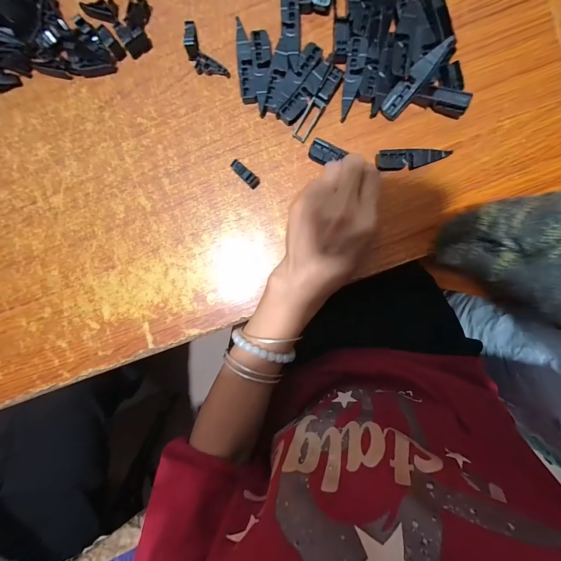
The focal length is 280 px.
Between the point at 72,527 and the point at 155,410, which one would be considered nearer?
the point at 72,527

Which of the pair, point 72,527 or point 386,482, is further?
point 72,527

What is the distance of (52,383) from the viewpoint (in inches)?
11.31

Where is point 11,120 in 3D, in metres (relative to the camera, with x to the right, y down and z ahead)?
(-0.250, -0.148, 0.261)

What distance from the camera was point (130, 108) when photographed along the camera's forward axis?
0.26 meters

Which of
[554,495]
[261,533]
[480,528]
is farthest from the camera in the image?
[554,495]

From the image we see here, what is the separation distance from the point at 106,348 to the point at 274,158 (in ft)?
0.83

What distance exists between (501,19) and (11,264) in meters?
0.51

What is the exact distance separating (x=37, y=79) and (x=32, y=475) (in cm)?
53.9

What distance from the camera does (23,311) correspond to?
0.28 m

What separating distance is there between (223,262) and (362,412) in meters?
0.18

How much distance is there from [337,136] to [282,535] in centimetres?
30.4

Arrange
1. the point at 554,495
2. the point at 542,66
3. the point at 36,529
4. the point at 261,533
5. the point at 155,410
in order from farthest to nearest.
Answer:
1. the point at 155,410
2. the point at 36,529
3. the point at 542,66
4. the point at 554,495
5. the point at 261,533

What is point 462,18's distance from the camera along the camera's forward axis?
255mm

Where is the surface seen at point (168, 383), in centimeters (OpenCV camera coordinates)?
(-35.9, 33.0, 89.8)

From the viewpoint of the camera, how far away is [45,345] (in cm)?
27.9

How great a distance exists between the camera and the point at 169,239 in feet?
0.90

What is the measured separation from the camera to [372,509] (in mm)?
170

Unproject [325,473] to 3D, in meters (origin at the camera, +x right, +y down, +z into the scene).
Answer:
(0.031, 0.133, 0.194)

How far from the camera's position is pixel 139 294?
0.912 ft

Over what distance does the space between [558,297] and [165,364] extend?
0.94 m

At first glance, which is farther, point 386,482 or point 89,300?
point 89,300

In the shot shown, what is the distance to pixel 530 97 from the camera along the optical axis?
0.854 feet
